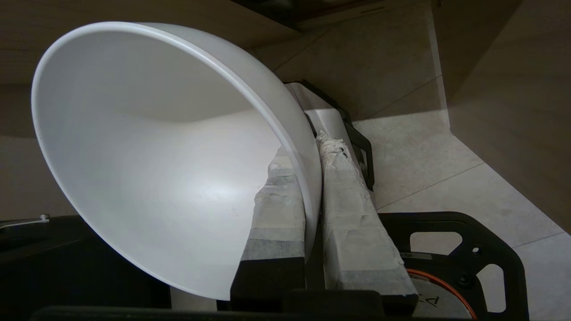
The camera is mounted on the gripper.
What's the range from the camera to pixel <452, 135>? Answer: 37.7 inches
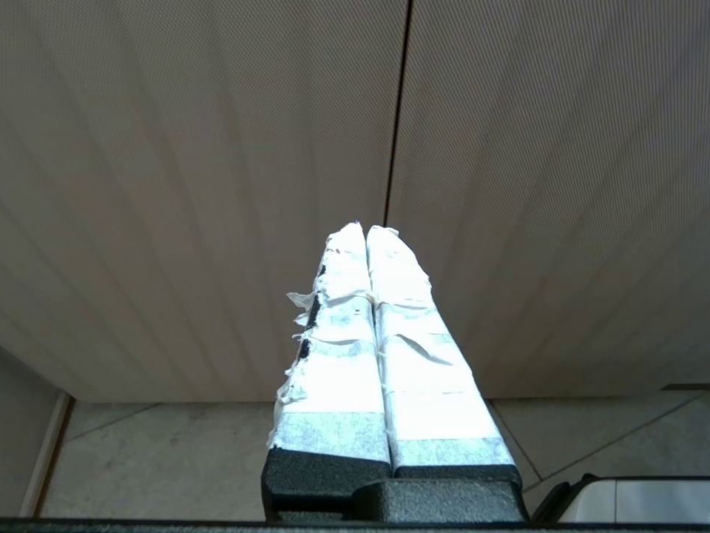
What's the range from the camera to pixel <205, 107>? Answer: 11.1 inches
